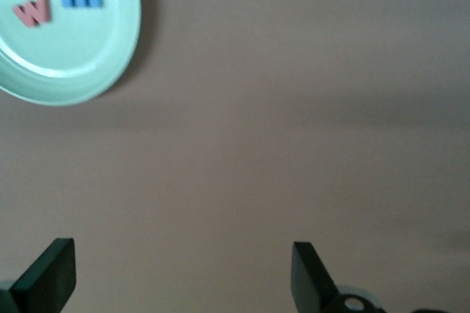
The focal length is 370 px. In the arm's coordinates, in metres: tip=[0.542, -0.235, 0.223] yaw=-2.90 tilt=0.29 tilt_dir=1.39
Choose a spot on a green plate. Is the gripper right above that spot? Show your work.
Green plate: at (62, 61)
Going straight down, the gripper lands at: (223, 104)
Error right in the image ~ -0.164 m
Error up in the image ~ 0.046 m
Image right, in the arm's axes = (cos(yaw), sin(yaw)) = (cos(-2.90), sin(-2.90)) = (-0.971, -0.239)
Image up, in the arm's axes = (-sin(yaw), cos(yaw)) = (0.239, -0.971)
Move = error right * image right + error up * image up = -0.164 * (-0.971, -0.239) + 0.046 * (0.239, -0.971) = (0.170, -0.005) m
Target = tip + move = (0.542, -0.235) + (0.170, -0.005) = (0.712, -0.240) m
Distance to move = sqrt(0.170**2 + (-0.005)**2) = 0.170 m
Lined up (within 0.02 m)? 0.170 >= 0.02, so no
